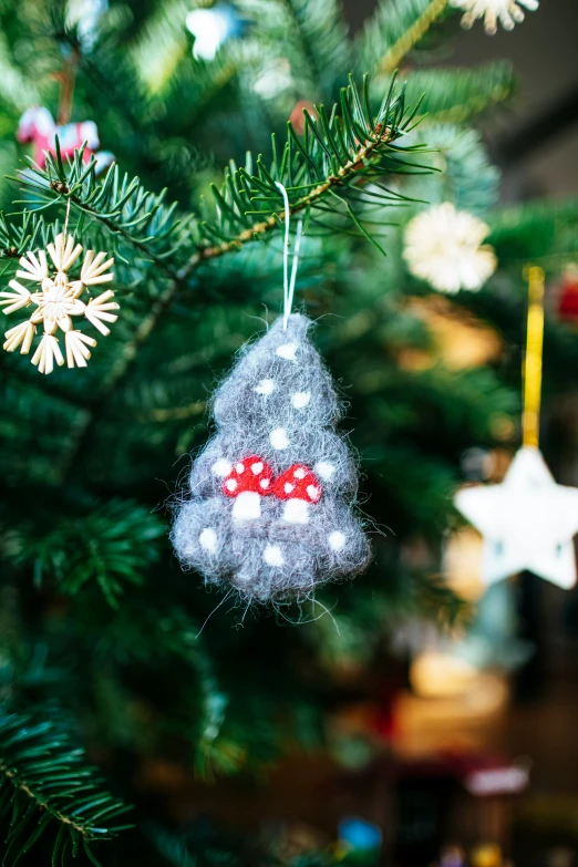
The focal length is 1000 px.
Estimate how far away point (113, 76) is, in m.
0.412
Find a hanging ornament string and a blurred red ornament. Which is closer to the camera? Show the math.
Hanging ornament string: pixel (533, 358), depth ≈ 48.3 cm
Blurred red ornament: pixel (65, 134), depth ≈ 38.9 cm
Comparison: 38.9 < 48.3
Closer: blurred red ornament
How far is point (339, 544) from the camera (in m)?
0.303
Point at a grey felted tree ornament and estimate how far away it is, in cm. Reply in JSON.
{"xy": [275, 477], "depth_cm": 31.0}
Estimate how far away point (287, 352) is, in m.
0.318
